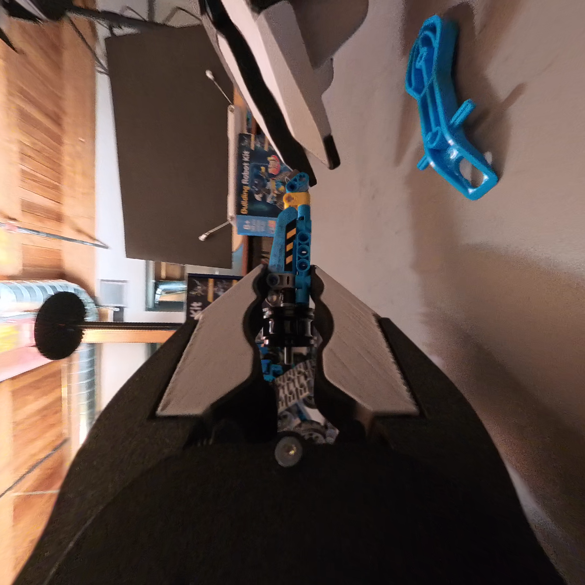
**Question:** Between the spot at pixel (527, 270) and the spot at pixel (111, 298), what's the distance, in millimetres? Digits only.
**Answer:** 4499

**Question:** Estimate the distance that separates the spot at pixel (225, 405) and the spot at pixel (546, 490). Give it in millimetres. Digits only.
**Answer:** 95

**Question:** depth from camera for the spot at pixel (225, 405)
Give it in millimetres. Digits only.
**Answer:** 65

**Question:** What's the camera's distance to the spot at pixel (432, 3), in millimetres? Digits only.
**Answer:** 124

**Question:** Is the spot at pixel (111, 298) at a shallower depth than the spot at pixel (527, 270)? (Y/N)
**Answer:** N

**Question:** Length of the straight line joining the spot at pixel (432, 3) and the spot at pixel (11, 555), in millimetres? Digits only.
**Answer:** 5041

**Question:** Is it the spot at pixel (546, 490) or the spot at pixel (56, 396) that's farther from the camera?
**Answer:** spot at pixel (56, 396)

